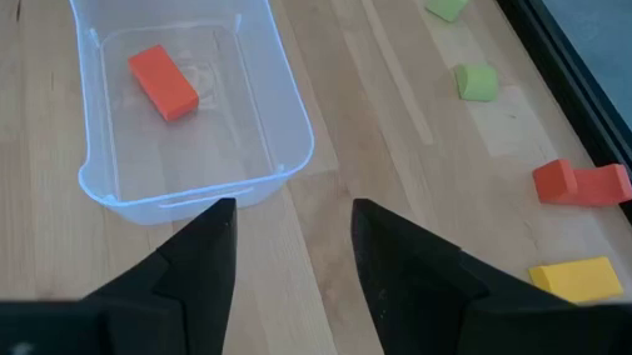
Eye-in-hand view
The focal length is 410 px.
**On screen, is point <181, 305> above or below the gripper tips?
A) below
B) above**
A)

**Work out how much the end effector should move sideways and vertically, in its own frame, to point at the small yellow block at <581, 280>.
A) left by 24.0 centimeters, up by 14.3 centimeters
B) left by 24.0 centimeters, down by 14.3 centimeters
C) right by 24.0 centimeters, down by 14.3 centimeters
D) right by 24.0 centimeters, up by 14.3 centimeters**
C)

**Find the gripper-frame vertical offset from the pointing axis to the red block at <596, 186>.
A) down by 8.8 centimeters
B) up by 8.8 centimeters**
A)

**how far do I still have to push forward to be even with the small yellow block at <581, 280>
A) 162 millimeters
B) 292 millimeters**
A)

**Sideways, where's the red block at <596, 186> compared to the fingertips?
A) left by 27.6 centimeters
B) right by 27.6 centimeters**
B)

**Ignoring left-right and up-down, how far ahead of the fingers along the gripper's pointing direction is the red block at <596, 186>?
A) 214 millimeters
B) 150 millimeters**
A)

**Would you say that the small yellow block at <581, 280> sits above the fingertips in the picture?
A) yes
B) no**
B)

